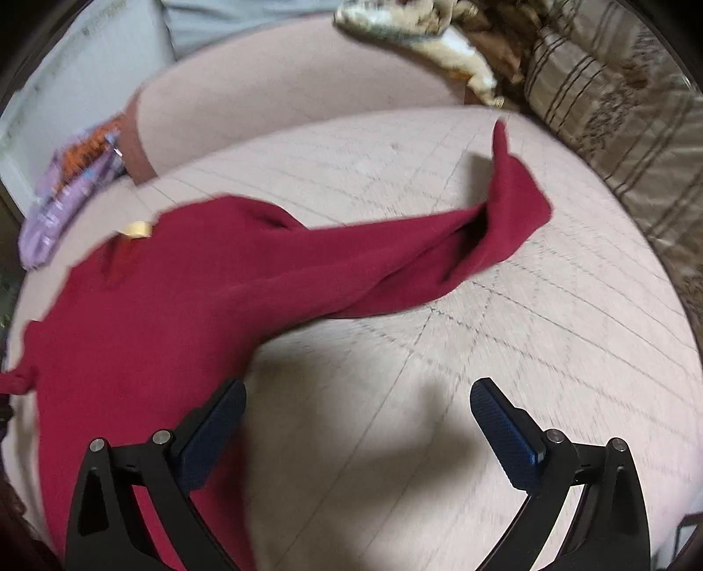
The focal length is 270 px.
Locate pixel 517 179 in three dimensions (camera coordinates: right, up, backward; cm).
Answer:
(13.7, 10.4, -18.4)

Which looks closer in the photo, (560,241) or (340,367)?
(340,367)

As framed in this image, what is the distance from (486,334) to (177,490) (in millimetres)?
170

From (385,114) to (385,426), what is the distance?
42.8 cm

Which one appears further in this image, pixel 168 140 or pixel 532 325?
pixel 168 140

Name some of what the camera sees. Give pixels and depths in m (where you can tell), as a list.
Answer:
- pink pillow [286,88]: 0.329 m
- yellow label [139,229]: 0.246 m
- striped brown cushion [614,114]

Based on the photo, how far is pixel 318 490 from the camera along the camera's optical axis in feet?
0.391

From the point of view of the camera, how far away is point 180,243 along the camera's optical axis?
0.734 feet

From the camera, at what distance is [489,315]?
162 mm

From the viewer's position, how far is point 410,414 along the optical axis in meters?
0.137

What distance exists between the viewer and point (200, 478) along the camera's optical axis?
0.062 m

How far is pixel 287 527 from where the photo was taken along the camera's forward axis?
0.107 metres

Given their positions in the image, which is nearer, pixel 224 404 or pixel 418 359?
pixel 224 404

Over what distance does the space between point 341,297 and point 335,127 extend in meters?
0.311

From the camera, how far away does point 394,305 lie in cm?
16.6

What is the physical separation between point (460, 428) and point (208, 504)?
0.153 metres

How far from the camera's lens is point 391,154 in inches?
10.64

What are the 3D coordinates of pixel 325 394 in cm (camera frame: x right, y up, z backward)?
(-1.8, -5.3, -14.9)
